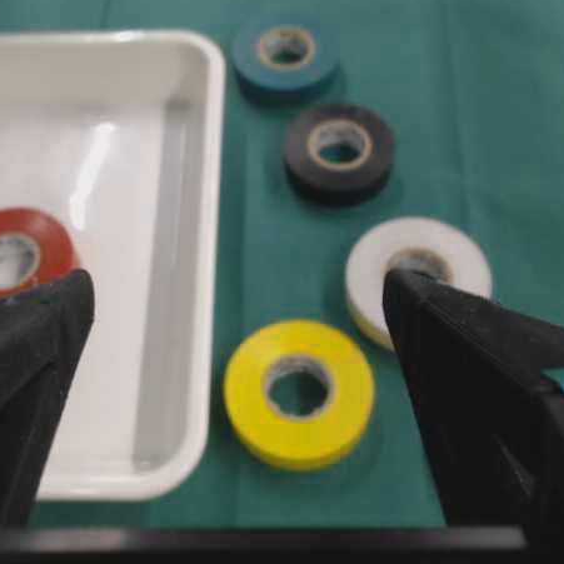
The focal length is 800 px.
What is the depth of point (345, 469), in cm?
39.5
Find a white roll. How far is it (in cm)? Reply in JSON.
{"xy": [428, 245], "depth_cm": 43.8}
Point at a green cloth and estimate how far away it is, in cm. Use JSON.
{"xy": [497, 69], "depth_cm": 52.8}
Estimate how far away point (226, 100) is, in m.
0.528
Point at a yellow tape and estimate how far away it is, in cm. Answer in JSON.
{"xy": [288, 442], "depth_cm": 38.6}
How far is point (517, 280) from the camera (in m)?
0.445
